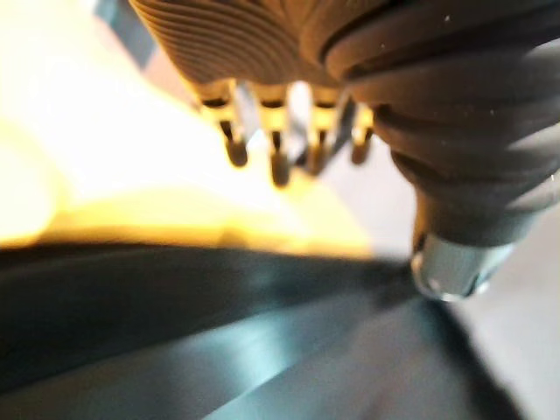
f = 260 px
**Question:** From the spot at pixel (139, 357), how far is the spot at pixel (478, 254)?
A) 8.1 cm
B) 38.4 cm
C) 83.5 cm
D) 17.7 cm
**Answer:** A) 8.1 cm

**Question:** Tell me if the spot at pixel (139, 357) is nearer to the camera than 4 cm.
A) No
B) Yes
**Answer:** A) No

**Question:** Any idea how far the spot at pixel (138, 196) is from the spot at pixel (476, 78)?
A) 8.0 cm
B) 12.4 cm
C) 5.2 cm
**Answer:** B) 12.4 cm

